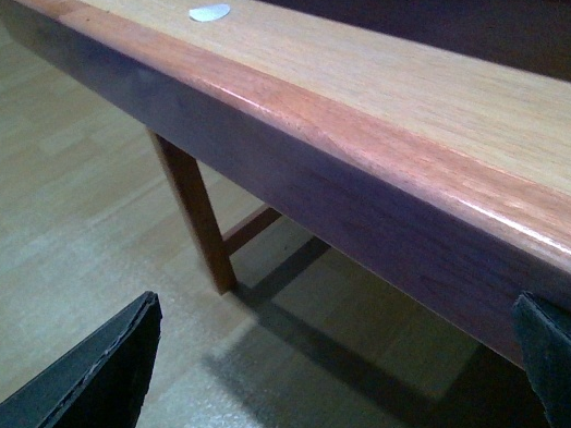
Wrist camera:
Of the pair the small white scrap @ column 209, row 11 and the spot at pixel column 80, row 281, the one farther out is the spot at pixel column 80, row 281.
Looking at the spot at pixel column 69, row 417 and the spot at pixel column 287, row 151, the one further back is the spot at pixel column 287, row 151.
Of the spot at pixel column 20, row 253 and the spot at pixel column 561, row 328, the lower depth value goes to the spot at pixel column 561, row 328.
